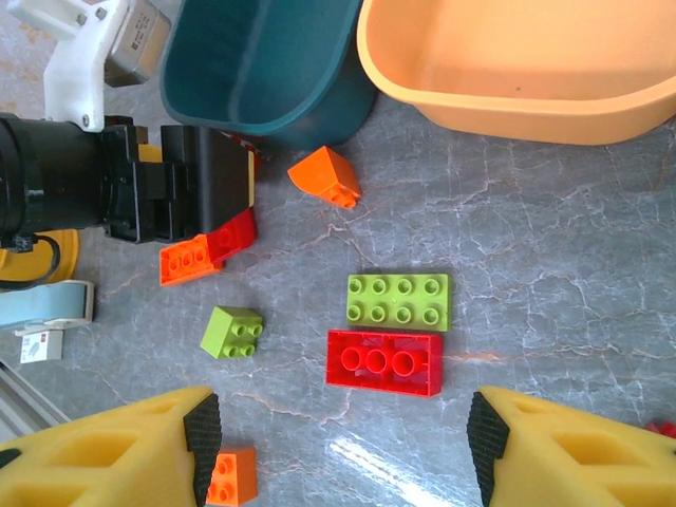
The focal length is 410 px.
Which way, left or right in the image, would the small orange brick @ x=230, y=477 be shoved if the long green brick @ x=398, y=301 were pushed straight into it?
A: right B: left
B: left
If a robot sorting these two by position mixed up its rule and ordered them left-to-right instead of right-to-left, which comes first, the small green brick @ x=232, y=332 or the long green brick @ x=398, y=301?
A: the long green brick B: the small green brick
B: the small green brick
